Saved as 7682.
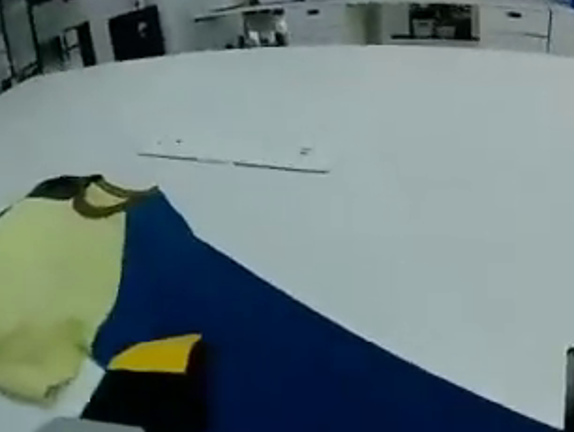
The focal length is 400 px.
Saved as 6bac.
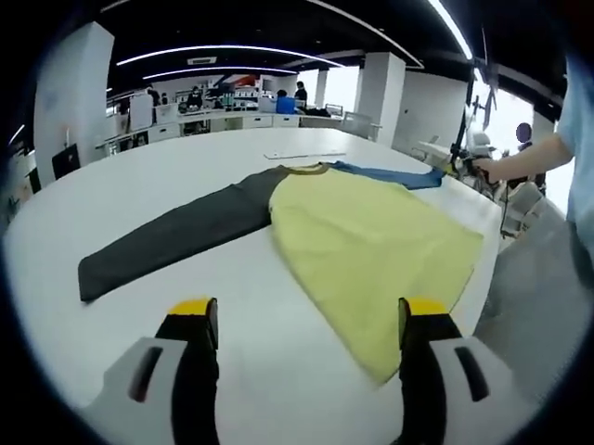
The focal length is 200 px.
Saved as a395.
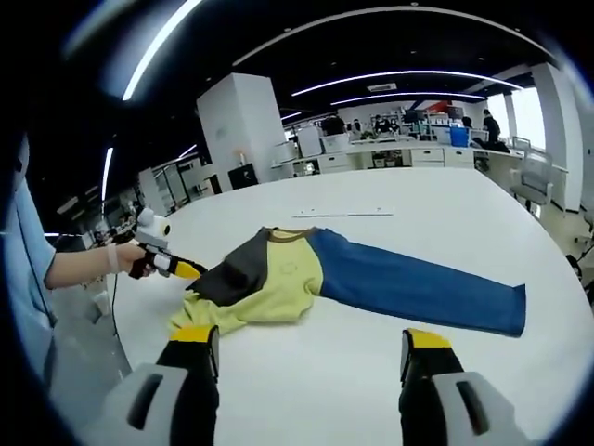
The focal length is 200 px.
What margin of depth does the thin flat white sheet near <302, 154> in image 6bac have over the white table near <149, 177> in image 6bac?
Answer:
Roughly 0.214 m.
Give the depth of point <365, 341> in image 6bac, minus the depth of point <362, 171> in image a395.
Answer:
-0.835 m.
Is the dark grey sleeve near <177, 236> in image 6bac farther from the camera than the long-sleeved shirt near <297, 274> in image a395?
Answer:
No.
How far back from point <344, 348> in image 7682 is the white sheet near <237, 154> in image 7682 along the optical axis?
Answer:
Roughly 0.242 m.
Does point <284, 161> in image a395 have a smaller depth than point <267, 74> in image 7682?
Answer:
No.
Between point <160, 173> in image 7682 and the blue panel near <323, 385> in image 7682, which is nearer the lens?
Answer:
The blue panel near <323, 385> in image 7682.
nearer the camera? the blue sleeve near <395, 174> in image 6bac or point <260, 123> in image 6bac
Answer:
The blue sleeve near <395, 174> in image 6bac.
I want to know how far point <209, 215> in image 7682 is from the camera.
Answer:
Roughly 0.372 m.
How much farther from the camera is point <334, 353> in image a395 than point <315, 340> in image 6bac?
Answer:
0.048 m.
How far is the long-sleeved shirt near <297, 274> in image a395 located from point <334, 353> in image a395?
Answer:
Roughly 0.158 m.
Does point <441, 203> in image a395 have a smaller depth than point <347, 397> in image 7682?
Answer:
No.
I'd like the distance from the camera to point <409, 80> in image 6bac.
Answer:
Roughly 3.728 m.
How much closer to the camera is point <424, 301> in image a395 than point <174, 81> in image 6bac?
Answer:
3.797 m.
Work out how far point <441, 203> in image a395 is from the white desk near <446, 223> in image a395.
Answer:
Roughly 0.131 m.
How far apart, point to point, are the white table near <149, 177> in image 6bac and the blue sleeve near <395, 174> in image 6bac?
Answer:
Roughly 0.687 m.
